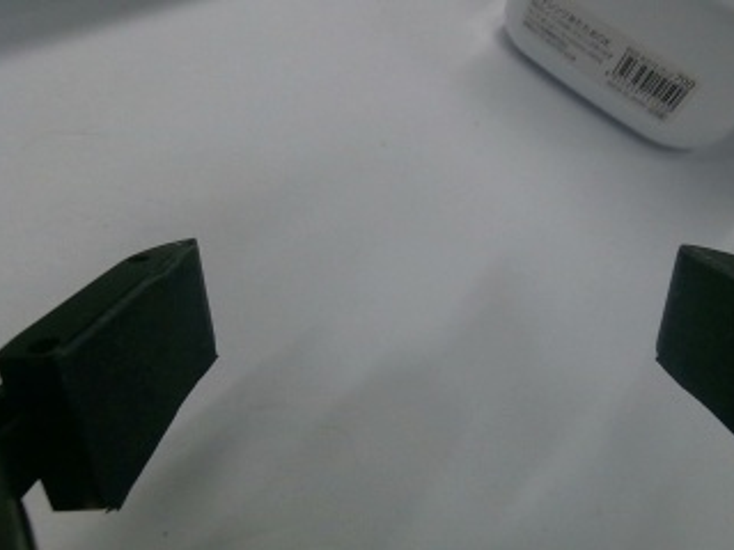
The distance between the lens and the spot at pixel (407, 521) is 11 cm.
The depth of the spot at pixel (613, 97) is 19 cm.
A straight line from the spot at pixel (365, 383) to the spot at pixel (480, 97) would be 12 cm long.
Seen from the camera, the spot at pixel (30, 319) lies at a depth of 12 cm.
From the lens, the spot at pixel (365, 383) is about 12 cm away.
